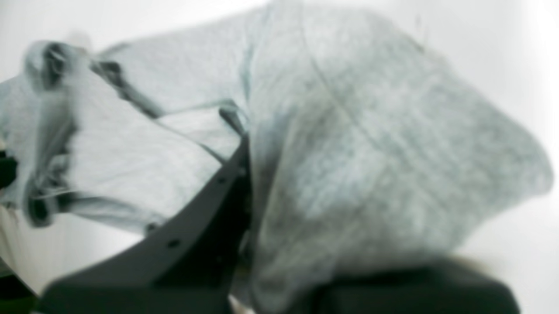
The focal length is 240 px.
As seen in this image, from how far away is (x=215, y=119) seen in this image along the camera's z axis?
13.9 centimetres

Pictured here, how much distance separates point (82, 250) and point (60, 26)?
0.22m

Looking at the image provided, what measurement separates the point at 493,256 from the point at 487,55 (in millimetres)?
85

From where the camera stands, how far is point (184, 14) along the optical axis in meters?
0.16

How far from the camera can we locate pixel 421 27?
0.10m

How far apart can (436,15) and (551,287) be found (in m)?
0.12

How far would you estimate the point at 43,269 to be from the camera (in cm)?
28.2

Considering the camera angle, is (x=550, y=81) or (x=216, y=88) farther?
(x=216, y=88)

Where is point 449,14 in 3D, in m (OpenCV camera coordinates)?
(0.072, -0.061, 0.100)

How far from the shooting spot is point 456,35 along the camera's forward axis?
3.94 inches

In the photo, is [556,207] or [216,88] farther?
[216,88]

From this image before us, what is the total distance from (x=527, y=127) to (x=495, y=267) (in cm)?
6.1

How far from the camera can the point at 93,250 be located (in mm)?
231

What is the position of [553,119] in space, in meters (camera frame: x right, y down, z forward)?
(0.104, -0.015, 0.090)

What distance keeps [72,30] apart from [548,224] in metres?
0.35

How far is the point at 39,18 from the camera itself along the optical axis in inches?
9.38

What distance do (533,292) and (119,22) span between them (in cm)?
30.1

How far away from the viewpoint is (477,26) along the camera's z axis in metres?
0.10

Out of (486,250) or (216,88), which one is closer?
(486,250)

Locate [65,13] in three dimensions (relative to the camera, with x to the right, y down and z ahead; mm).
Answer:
(-199, -134, 218)

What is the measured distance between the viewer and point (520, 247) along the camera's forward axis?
9.9 centimetres
